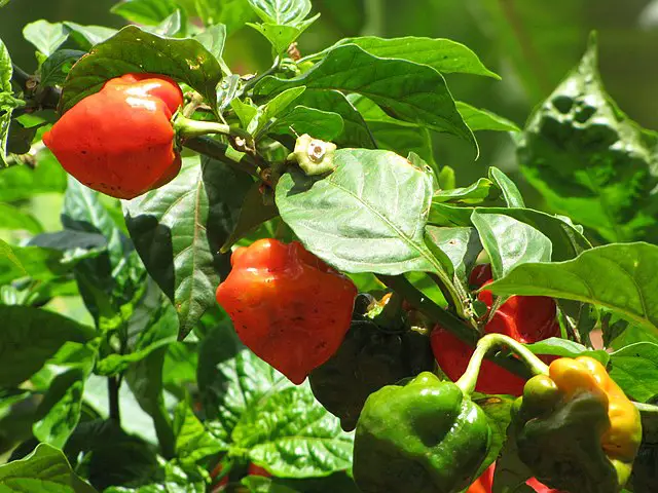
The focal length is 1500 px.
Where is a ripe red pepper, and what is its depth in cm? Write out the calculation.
Pixel: (287, 305)
Edge pixels: (238, 249), (331, 355)
Apparent span = sqrt((331 - 238)**2 + (355 - 249)**2) = 141 px
Actual span ~ 4.3 cm
Distance = focal length * actual span / apparent span = 1500 * 4.3 / 141 = 45.7 cm
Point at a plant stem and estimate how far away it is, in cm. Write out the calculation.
Pixel: (447, 320)
Edge pixels: (378, 275), (527, 376)
Apparent span = sqrt((527 - 378)**2 + (376 - 275)**2) = 180 px
Actual span ~ 5.3 cm
Distance = focal length * actual span / apparent span = 1500 * 5.3 / 180 = 44.2 cm
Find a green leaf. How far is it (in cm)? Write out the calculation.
Pixel: (382, 87)
Edge pixels: (265, 77), (471, 133)
Apparent span = sqrt((471 - 265)**2 + (133 - 77)**2) = 213 px
Actual span ~ 6.7 cm
Distance = focal length * actual span / apparent span = 1500 * 6.7 / 213 = 47.2 cm
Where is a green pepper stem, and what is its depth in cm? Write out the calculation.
Pixel: (489, 347)
Edge pixels: (455, 382), (532, 351)
Apparent span = sqrt((532 - 455)**2 + (382 - 351)**2) = 83 px
Actual span ~ 2.2 cm
Distance = focal length * actual span / apparent span = 1500 * 2.2 / 83 = 39.8 cm
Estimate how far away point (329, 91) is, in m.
0.466
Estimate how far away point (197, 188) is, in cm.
50.0
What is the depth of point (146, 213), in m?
0.491
